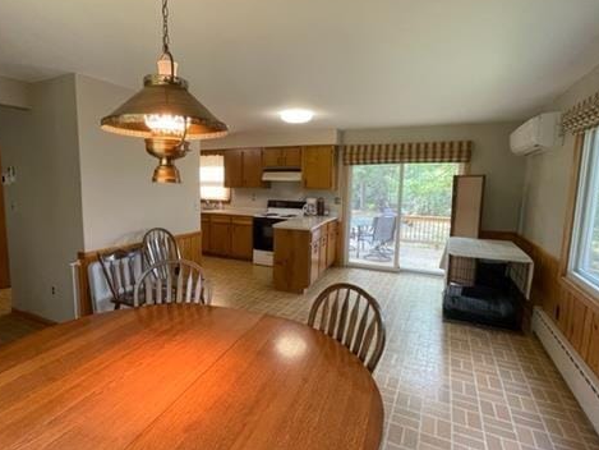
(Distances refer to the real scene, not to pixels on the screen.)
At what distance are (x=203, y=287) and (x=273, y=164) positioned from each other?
4.18 meters

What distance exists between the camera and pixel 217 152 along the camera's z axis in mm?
6574

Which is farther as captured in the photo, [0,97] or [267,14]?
[0,97]

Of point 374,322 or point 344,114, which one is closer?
point 374,322

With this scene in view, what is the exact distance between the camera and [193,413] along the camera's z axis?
41.6 inches

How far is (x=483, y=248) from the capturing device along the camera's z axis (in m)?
3.93

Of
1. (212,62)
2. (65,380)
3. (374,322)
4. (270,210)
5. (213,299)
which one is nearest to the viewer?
(65,380)

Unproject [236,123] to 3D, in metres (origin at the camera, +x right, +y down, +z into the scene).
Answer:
(-0.99, -1.55, 5.13)

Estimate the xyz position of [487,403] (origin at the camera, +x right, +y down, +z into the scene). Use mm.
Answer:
(1268, 1224, 2458)

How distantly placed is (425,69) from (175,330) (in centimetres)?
262

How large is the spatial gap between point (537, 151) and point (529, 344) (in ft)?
6.96

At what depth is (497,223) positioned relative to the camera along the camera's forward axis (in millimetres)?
5124

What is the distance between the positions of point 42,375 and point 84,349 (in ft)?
0.68

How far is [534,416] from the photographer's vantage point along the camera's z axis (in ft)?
7.75

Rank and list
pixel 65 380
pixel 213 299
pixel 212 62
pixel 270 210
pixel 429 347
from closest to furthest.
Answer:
1. pixel 65 380
2. pixel 212 62
3. pixel 429 347
4. pixel 213 299
5. pixel 270 210

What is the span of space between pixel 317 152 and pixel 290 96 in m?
2.21

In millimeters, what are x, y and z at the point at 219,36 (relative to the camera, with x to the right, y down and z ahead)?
(-510, -1168, 2072)

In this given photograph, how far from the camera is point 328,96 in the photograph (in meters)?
3.52

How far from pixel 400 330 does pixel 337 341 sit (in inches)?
84.6

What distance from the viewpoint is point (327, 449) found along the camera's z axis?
96 centimetres

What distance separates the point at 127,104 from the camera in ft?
3.68

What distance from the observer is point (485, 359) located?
10.0 feet

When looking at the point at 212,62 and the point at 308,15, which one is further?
the point at 212,62
